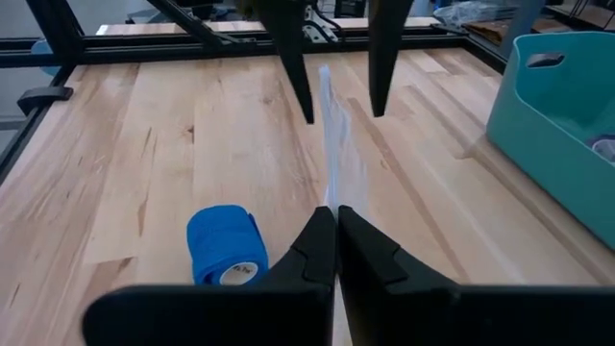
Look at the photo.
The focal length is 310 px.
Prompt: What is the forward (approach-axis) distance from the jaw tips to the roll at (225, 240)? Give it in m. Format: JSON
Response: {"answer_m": 0.096}

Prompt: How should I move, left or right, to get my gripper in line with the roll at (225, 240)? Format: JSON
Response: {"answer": "left"}

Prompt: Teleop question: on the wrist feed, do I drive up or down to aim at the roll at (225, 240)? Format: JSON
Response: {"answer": "down"}

